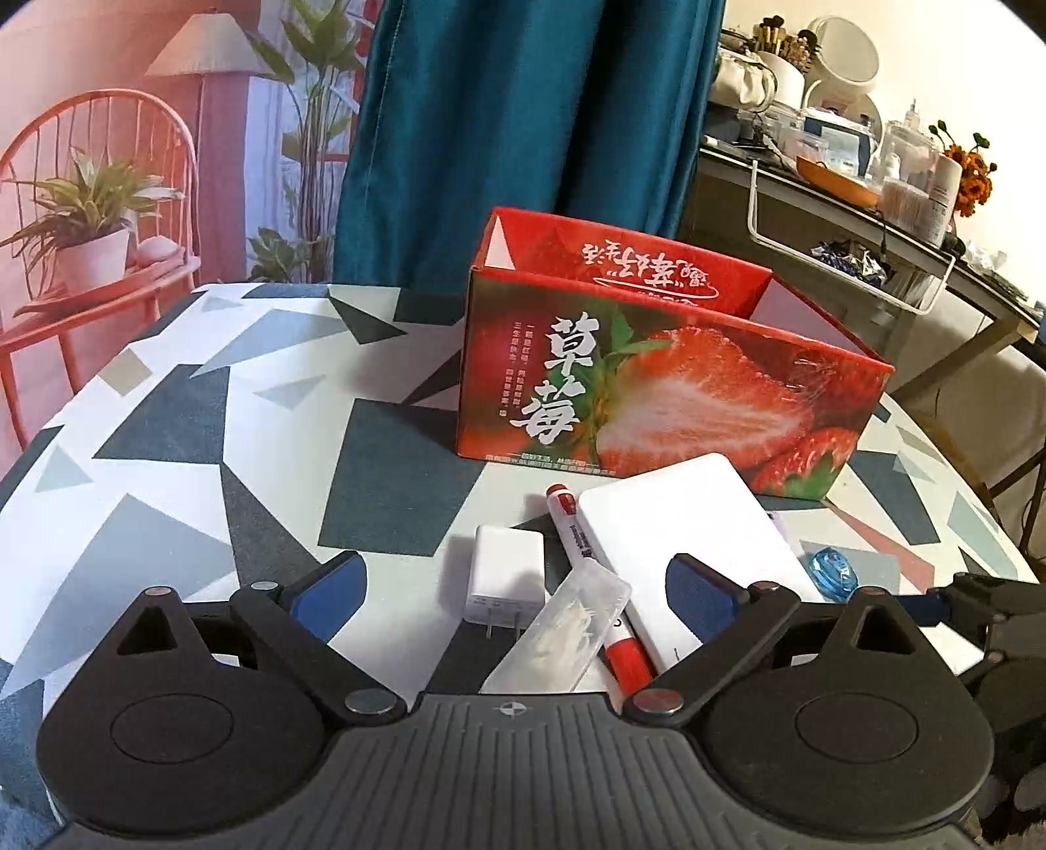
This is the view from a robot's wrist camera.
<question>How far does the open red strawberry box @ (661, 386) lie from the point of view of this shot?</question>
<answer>Roughly 28.7 centimeters from the viewpoint.</answer>
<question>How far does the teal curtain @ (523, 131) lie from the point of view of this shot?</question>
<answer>Roughly 44.4 centimeters from the viewpoint.</answer>
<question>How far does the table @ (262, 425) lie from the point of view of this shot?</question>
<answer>Roughly 31.4 centimeters from the viewpoint.</answer>
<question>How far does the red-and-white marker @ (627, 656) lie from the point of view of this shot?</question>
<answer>Roughly 20.5 centimeters from the viewpoint.</answer>
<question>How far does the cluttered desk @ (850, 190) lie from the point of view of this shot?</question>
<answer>Roughly 49.8 centimeters from the viewpoint.</answer>
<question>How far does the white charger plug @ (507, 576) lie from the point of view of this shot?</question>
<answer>Roughly 22.3 centimeters from the viewpoint.</answer>
